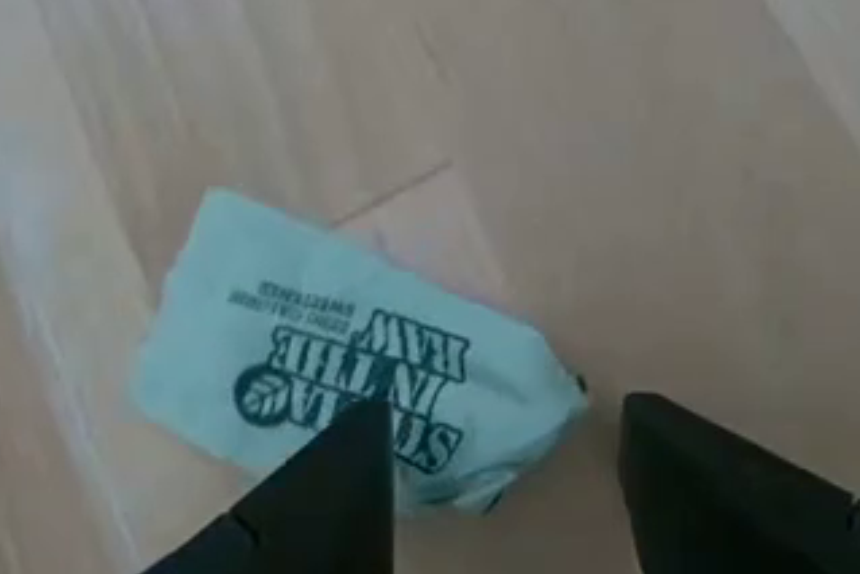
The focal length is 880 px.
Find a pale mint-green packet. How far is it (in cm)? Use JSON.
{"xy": [297, 330], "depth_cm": 12.2}
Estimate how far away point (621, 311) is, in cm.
11.6
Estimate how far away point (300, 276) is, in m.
0.12
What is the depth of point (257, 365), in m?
0.12
